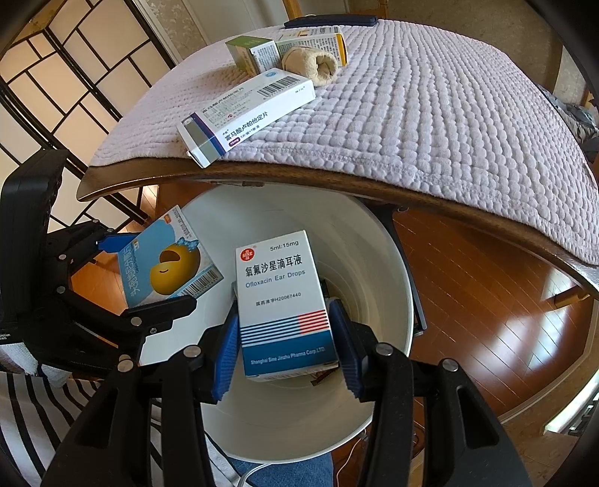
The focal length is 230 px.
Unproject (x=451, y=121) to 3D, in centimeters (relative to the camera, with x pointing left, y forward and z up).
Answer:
(-11.2, 11.2, 9.2)

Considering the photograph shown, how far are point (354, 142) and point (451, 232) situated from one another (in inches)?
46.23

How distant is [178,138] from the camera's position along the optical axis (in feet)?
0.58

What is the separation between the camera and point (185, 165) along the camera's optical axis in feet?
0.52

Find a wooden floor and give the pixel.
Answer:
(486, 299)

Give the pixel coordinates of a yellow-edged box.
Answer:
[318,38]

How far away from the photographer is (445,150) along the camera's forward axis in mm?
105

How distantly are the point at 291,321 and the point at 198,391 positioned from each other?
5.2cm

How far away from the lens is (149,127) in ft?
0.69

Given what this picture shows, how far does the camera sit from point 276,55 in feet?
0.50

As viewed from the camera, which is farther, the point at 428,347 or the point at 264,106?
the point at 428,347

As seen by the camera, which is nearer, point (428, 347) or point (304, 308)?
point (304, 308)

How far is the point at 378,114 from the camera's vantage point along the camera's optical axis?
0.13 m

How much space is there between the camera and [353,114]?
0.13 m

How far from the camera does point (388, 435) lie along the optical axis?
0.04 m

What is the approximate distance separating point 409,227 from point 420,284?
296 millimetres

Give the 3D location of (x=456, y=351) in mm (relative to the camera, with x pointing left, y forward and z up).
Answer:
(-762, 787, -443)

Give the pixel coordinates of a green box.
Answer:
(248, 52)

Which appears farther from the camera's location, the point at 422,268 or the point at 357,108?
the point at 422,268

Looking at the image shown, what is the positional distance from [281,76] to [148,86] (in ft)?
5.46

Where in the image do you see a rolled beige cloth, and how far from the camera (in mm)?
(310, 67), 132 mm
